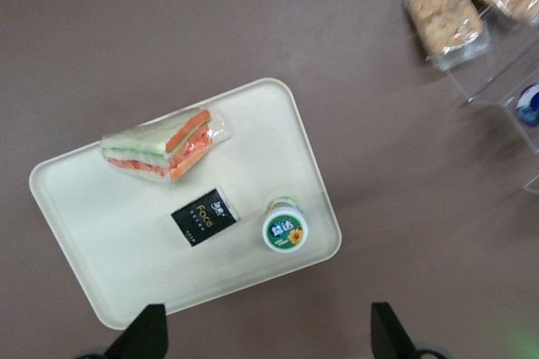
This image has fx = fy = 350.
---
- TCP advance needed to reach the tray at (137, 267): 34.2 cm.
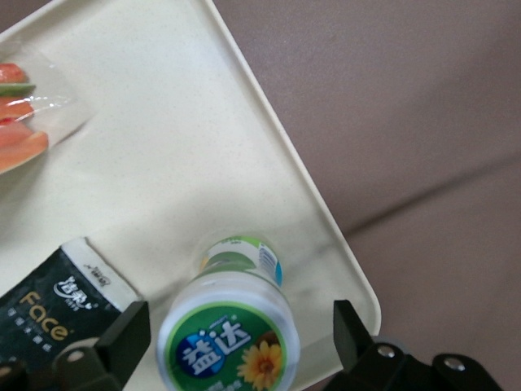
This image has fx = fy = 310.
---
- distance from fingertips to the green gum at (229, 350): 3.9 cm.
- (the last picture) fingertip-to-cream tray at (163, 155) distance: 9.8 cm.
